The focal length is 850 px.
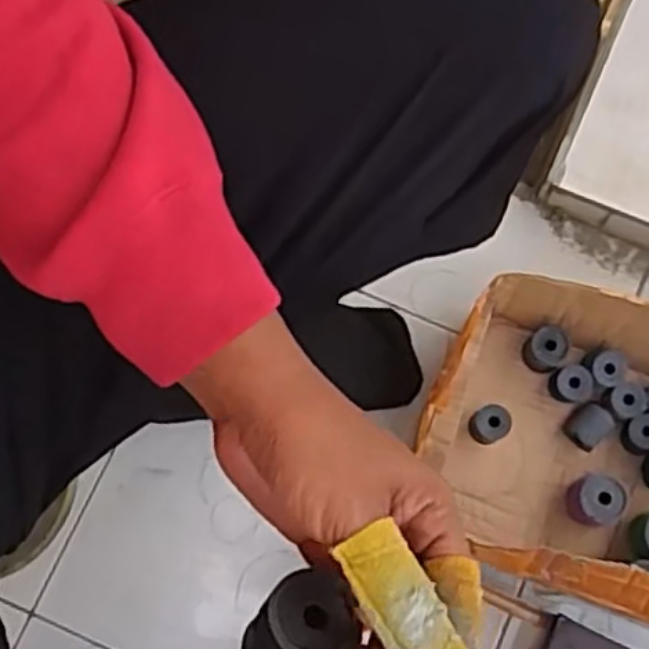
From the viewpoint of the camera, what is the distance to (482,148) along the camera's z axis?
43.2cm

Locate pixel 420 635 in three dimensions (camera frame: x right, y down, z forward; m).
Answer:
(0.039, 0.125, 0.330)

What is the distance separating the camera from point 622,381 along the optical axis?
0.769 m

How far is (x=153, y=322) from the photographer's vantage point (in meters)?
0.398

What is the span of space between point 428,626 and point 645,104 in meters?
0.670

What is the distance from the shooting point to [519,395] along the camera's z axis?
0.803 m

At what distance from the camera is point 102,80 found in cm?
38.0

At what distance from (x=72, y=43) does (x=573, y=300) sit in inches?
20.07

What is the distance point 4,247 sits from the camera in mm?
396

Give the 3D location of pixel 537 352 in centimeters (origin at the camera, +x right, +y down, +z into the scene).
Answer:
(19.6, 2.8, 76.7)

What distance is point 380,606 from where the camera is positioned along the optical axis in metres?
0.337

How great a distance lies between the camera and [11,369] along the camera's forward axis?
19.35 inches

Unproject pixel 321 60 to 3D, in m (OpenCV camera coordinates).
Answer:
(-0.001, -0.129, 0.429)

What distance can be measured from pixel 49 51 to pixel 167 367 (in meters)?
0.146

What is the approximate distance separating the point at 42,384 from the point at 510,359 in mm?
461

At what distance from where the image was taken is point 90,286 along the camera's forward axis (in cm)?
39.5
